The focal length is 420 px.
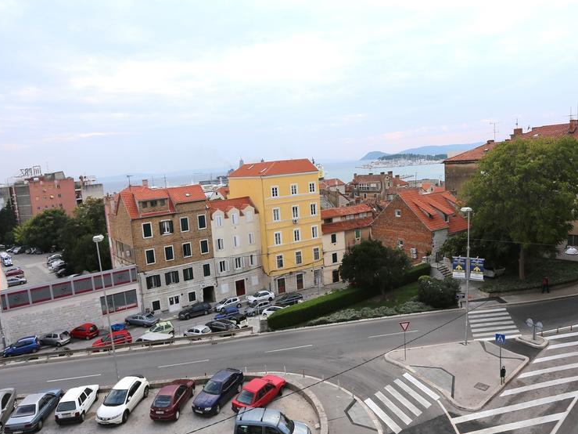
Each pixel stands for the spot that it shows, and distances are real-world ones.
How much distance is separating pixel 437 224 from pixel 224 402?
34531 mm

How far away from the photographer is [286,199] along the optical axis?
49624 millimetres

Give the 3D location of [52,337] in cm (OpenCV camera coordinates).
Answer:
(-1983, 1014, 3561)

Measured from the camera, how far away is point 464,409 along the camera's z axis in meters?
18.9

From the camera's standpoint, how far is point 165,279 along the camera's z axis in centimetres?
4407

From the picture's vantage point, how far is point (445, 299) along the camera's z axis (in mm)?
34311

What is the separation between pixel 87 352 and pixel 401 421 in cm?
2356

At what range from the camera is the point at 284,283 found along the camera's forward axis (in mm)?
50322

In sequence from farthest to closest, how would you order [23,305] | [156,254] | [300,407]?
[156,254], [23,305], [300,407]

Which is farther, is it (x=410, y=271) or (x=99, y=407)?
(x=410, y=271)

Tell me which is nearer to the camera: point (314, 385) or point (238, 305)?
point (314, 385)

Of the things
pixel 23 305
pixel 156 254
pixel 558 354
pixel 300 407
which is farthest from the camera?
pixel 156 254

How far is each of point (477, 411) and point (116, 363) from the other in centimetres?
2106

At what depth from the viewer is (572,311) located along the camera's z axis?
100ft

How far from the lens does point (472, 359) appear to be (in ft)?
78.6

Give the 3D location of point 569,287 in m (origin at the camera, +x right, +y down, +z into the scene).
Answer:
(24.89, 6.33, 36.09)

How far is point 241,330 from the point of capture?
3358 cm

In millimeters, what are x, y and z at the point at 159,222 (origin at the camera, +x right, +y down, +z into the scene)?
(-13248, 686, 43493)

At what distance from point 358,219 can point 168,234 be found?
24.9 meters

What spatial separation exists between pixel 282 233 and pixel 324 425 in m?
32.7

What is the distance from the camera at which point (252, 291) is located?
49815 millimetres

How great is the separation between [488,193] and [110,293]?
3600cm

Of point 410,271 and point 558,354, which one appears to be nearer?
point 558,354
